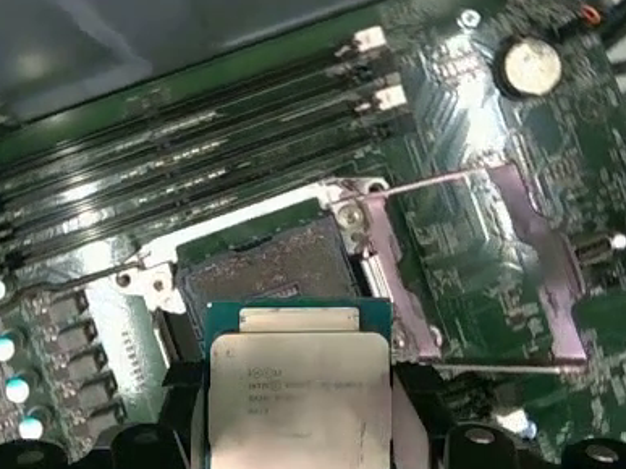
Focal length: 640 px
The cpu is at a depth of 150 mm.
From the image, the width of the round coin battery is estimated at 25 mm.
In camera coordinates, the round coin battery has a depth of 225 mm.
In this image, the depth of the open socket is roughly 224 mm.
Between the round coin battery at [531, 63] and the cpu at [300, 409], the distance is 146 mm.
